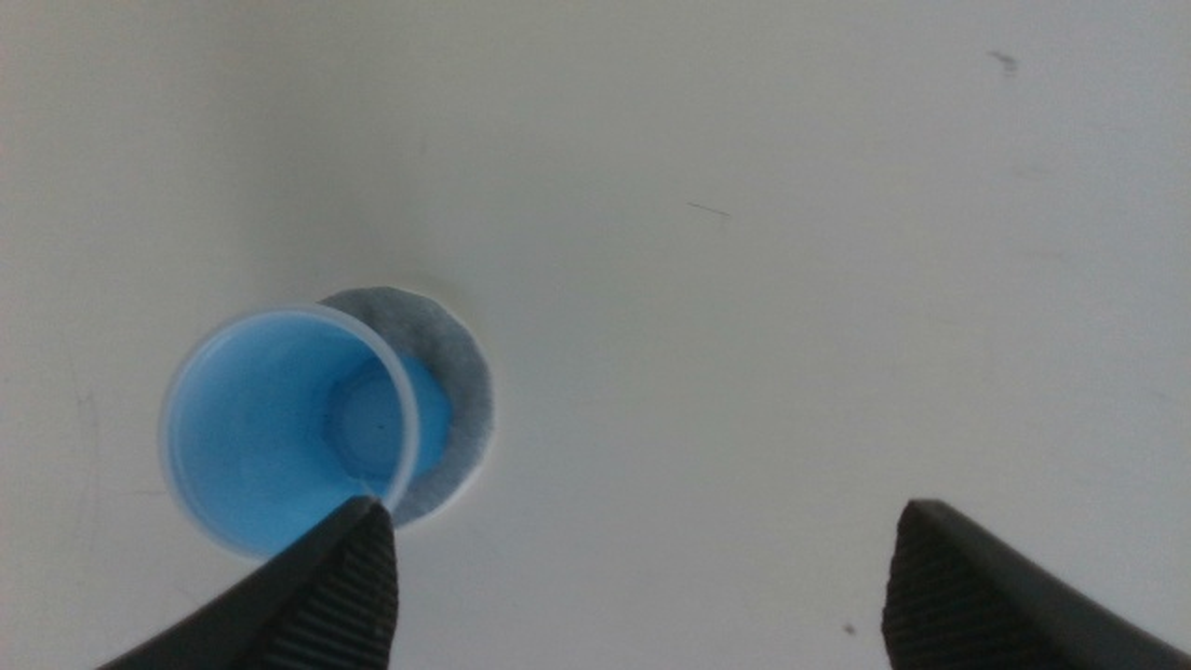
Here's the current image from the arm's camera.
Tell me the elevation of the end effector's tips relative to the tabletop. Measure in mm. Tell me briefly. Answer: The fingertips are 177 millimeters off the tabletop.
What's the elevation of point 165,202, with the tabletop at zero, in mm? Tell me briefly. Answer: Relative to the tabletop, the height of point 165,202 is 0 millimeters.
